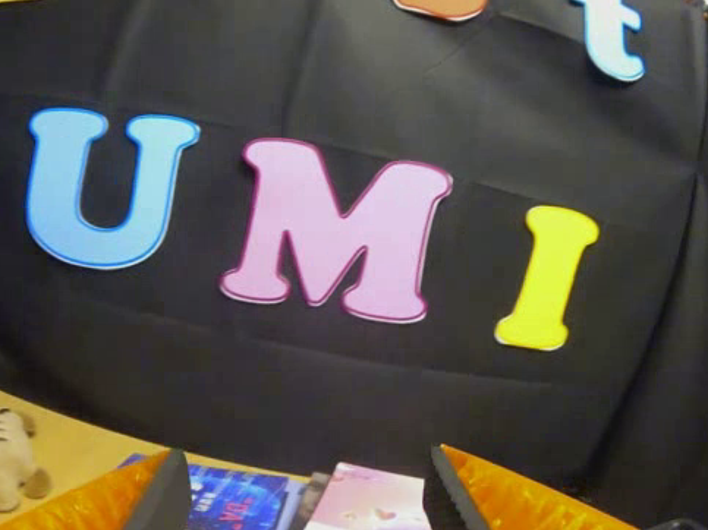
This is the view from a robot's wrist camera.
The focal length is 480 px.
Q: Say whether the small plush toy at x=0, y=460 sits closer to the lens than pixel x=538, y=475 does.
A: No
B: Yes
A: B
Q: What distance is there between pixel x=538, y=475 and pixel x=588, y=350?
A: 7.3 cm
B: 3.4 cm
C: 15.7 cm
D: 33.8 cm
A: D
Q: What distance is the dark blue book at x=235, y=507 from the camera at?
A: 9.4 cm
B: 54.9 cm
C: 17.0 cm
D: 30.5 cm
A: B
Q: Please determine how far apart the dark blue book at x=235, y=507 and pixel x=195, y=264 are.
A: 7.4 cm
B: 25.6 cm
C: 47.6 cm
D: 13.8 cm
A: C
